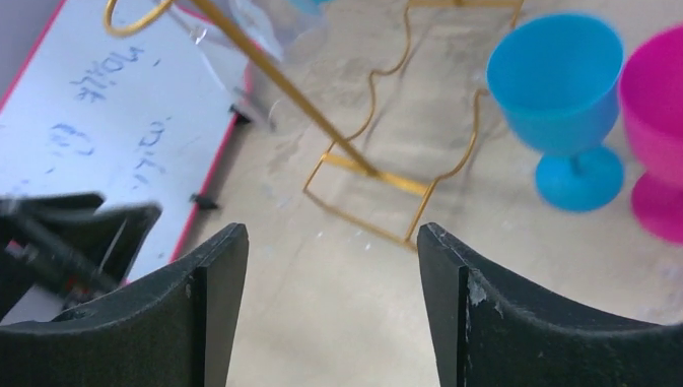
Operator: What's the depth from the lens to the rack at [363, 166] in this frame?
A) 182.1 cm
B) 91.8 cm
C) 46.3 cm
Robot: C)
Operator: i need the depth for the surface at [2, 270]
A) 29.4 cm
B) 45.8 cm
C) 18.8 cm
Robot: A)
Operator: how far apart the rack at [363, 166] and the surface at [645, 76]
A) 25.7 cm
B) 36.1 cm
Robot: A)
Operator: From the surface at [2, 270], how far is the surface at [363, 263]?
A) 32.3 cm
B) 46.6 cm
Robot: A)
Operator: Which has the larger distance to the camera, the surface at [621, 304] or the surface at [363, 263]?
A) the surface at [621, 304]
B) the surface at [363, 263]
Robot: B)
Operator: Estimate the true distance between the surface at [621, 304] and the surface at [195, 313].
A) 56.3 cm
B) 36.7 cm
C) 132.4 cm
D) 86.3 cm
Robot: B)
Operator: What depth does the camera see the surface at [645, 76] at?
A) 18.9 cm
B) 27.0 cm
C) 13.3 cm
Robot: B)
